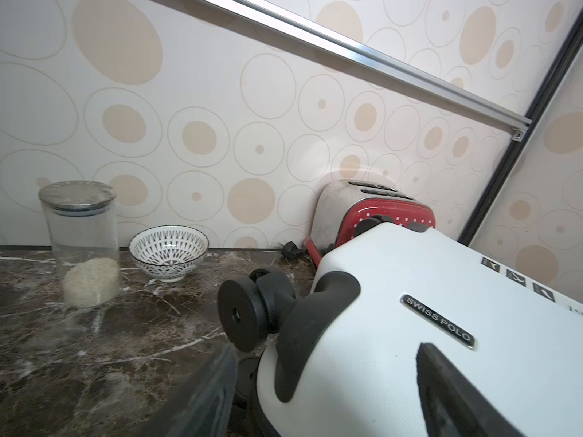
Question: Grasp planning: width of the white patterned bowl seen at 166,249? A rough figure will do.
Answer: About 12 cm, judging by the image.

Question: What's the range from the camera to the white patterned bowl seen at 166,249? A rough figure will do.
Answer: The white patterned bowl seen at 166,249 sits about 45 cm away.

